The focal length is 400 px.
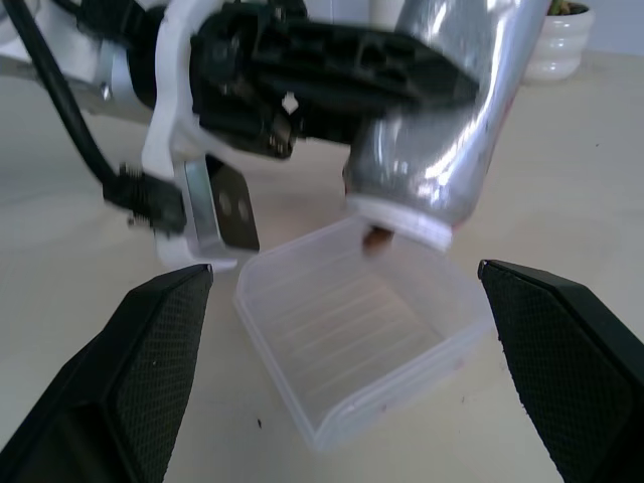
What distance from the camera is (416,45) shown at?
0.115 meters

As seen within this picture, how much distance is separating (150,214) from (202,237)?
0.065 feet

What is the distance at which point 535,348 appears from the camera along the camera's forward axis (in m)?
0.076

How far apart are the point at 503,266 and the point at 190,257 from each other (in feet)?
0.334

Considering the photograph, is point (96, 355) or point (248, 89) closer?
point (96, 355)

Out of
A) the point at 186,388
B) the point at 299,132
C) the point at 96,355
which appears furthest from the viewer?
the point at 299,132

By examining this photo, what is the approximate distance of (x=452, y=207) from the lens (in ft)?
0.423

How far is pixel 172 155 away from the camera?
135mm

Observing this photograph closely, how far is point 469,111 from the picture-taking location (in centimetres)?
12.5

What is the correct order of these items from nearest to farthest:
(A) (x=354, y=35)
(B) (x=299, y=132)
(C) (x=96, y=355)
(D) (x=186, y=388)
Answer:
(C) (x=96, y=355), (D) (x=186, y=388), (A) (x=354, y=35), (B) (x=299, y=132)

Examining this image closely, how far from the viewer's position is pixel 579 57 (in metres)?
0.466

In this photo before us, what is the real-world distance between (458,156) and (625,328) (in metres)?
0.073

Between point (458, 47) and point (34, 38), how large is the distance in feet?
0.427

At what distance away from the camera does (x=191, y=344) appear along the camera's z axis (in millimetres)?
86

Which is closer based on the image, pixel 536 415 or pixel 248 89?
pixel 536 415

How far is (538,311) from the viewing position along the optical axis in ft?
0.252

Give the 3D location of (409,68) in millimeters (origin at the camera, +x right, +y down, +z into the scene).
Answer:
(27, -50, 114)

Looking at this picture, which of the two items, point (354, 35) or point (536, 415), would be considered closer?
point (536, 415)

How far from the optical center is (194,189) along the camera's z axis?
0.141m

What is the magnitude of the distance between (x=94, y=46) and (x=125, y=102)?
0.078 feet

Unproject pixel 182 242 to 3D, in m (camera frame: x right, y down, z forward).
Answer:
(-0.047, 0.000, 0.140)

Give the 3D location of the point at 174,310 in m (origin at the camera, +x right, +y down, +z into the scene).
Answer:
(-0.028, 0.013, 0.077)
